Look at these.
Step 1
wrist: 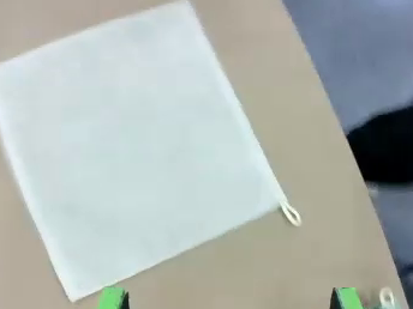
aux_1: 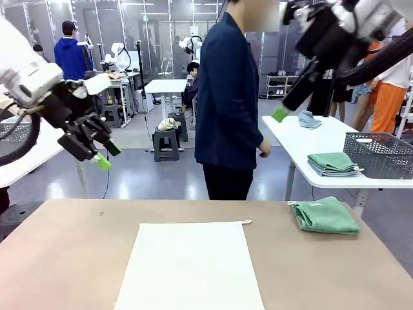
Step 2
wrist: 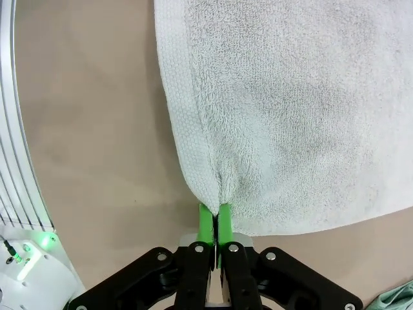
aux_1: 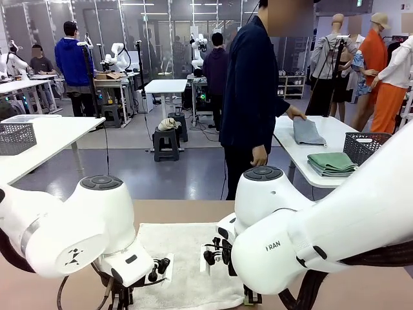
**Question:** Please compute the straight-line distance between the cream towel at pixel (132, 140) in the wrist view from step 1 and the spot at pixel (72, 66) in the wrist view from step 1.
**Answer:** 14.4 cm

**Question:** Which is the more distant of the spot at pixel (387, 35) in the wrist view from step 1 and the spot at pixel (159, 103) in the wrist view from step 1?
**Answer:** The spot at pixel (387, 35) in the wrist view from step 1

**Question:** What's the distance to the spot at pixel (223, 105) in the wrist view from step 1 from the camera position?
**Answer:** 64.3 cm

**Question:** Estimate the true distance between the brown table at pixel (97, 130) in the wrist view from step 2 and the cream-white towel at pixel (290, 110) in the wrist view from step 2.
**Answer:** 12.0 cm

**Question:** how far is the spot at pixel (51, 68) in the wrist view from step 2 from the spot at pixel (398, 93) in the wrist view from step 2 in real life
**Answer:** 24.7 cm

